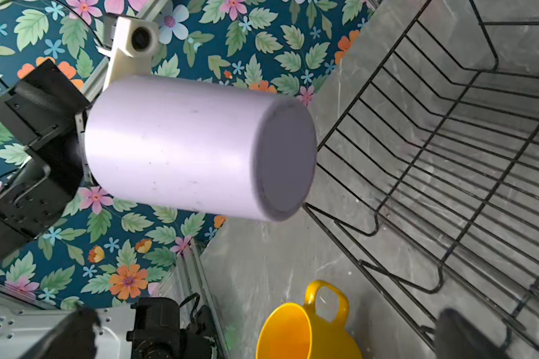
What is the current distance between the fingertips and the dish rack @ (525, 145)? Report lengths in cm. No need to be exact. -> Close to 41 centimetres.
